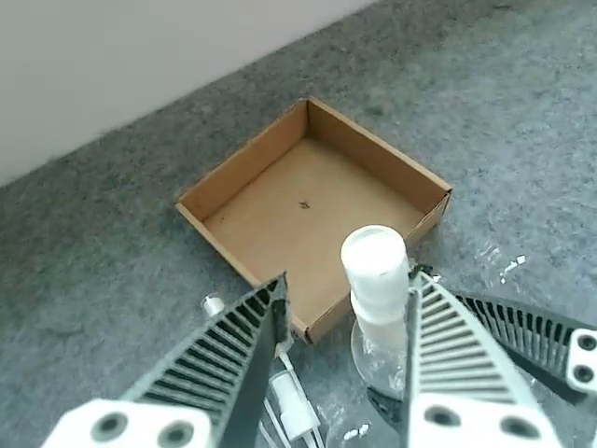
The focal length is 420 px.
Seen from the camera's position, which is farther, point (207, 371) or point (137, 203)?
point (137, 203)

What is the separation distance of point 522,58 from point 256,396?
1.474 feet

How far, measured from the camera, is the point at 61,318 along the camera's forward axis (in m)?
0.345

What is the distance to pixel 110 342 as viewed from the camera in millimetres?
330

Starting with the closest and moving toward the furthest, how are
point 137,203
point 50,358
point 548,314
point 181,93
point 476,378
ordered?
point 476,378 → point 548,314 → point 50,358 → point 137,203 → point 181,93

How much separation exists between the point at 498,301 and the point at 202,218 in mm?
263

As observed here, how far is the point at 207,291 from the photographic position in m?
0.341

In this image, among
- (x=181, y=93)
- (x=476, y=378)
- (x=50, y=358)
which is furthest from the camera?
(x=181, y=93)

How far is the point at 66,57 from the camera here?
373 mm

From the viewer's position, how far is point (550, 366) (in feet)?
0.472

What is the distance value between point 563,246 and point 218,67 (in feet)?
1.207

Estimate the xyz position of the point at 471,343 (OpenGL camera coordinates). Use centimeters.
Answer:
(3.9, -2.7, -9.5)

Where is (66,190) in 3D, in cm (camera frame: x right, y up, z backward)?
(-22.5, 3.1, -41.2)

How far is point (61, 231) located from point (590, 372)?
40.4 cm

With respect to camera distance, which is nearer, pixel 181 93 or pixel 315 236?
pixel 315 236

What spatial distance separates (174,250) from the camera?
363 millimetres

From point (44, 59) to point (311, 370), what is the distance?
1.121 feet

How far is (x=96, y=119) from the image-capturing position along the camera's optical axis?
16.85 inches

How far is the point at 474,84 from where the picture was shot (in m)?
0.415

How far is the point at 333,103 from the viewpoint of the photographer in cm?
42.6

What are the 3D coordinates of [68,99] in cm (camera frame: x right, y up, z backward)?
(-21.7, 11.6, -40.0)

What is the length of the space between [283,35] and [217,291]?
29.7 cm

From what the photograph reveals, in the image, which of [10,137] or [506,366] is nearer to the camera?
[506,366]
